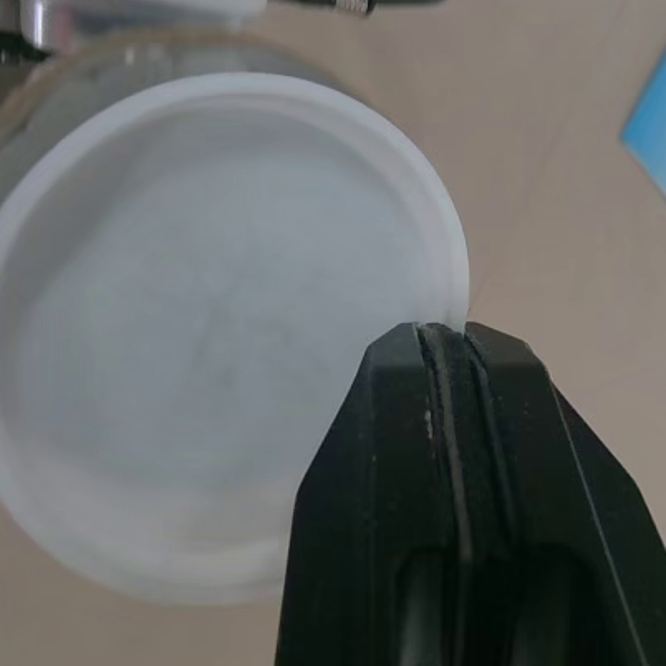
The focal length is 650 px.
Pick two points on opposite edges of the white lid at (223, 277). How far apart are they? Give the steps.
True span ~ 7.1 cm
Endpoints: (40, 542), (348, 98)
Apparent span = sqrt((348 - 40)**2 + (542 - 98)**2) = 540 px
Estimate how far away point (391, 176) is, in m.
0.100
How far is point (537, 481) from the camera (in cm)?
6.0
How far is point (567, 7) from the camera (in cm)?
31.2
